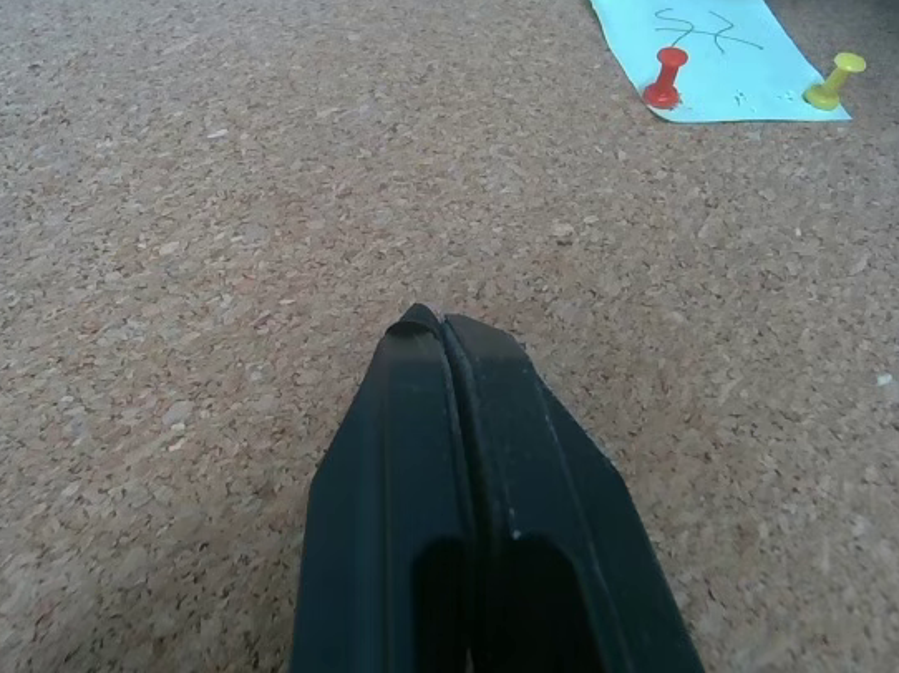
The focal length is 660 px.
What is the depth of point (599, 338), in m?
0.112
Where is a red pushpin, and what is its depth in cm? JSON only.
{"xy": [660, 93], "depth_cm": 15.9}
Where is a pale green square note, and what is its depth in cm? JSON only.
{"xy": [694, 2], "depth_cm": 19.9}
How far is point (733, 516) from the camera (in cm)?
9.3
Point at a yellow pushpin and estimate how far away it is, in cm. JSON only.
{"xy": [823, 96], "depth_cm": 16.1}
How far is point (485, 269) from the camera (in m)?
0.122
